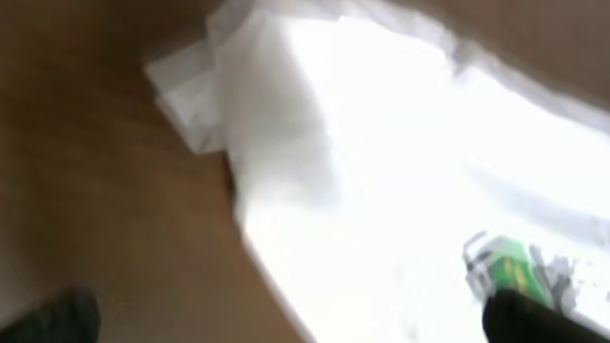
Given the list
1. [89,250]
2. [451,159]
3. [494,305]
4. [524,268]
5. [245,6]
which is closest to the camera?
[494,305]

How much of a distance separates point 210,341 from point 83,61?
0.478 ft

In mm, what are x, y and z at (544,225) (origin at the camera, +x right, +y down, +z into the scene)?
(196, 44, 343)

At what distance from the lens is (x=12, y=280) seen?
0.164m

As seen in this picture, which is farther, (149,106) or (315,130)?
(315,130)

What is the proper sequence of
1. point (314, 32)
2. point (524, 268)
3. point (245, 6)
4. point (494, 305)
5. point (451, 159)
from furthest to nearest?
1. point (524, 268)
2. point (451, 159)
3. point (314, 32)
4. point (245, 6)
5. point (494, 305)

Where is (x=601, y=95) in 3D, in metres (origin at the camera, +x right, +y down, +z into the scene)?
(0.295, -0.075, 0.414)

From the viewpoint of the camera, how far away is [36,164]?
0.171 meters

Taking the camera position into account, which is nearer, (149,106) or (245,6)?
(149,106)

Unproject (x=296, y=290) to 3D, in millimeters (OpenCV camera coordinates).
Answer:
(-5, 65, 228)

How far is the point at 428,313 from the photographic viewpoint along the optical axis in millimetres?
274

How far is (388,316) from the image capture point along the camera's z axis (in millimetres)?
257

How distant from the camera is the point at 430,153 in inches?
11.28

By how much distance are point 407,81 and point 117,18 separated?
183 millimetres

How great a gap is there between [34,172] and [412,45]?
0.240 metres

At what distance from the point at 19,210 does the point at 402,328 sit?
0.718 ft

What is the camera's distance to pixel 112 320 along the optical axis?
0.182m

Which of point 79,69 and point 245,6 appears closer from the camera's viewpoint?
point 79,69

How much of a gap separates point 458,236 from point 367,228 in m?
0.079

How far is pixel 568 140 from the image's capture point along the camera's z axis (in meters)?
0.373

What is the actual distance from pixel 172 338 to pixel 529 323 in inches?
6.42

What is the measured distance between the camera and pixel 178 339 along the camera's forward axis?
0.195 metres

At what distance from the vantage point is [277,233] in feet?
0.739
